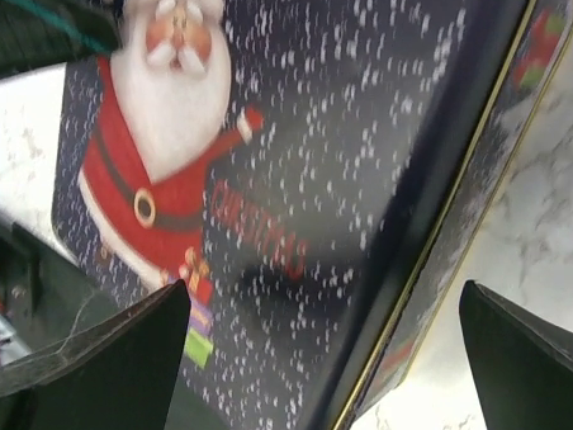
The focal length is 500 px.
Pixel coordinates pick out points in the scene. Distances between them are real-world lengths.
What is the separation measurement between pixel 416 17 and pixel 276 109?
0.148 ft

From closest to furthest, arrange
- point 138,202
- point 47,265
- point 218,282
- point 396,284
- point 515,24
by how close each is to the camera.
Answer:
1. point 515,24
2. point 396,284
3. point 218,282
4. point 138,202
5. point 47,265

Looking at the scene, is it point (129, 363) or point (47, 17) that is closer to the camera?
point (129, 363)

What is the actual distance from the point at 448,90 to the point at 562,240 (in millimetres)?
81

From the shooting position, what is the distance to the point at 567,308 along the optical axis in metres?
0.15

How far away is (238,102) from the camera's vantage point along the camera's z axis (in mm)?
145

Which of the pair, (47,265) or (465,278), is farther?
(47,265)

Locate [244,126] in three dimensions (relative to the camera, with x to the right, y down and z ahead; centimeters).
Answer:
(-1.2, -2.5, 14.5)

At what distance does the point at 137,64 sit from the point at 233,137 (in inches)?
2.12

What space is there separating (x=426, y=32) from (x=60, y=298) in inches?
15.00

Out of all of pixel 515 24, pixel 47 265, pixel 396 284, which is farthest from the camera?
pixel 47 265

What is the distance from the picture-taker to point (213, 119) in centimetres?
15.4

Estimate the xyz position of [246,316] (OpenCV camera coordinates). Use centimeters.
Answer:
(-1.2, 3.1, 15.3)

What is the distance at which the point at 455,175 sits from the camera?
11.5cm

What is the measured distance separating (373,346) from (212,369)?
0.06 meters

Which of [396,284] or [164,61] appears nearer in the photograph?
[396,284]

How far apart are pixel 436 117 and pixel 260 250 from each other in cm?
6.5

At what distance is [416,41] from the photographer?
0.11 metres

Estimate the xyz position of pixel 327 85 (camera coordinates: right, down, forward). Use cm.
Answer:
(1.0, -3.2, 12.3)

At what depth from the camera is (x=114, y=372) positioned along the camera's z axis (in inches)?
3.91

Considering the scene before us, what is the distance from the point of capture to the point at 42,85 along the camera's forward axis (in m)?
0.37

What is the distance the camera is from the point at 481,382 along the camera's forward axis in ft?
0.41

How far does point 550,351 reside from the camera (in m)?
0.09
